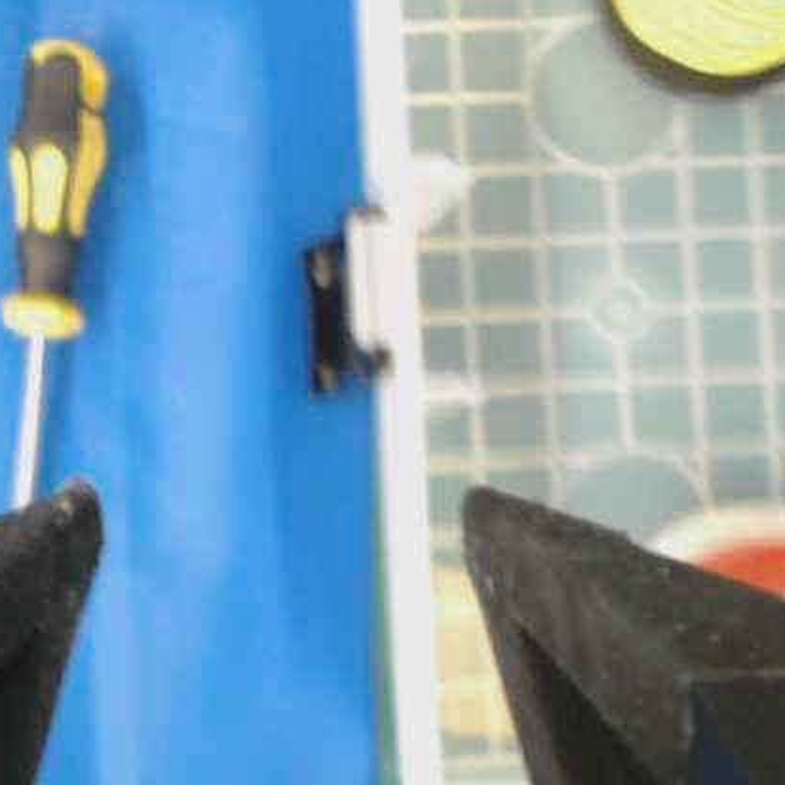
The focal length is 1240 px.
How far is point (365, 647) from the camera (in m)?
0.383
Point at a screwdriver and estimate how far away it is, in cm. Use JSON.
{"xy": [56, 156], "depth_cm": 36.2}
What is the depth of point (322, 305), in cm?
37.7
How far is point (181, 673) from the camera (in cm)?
38.0
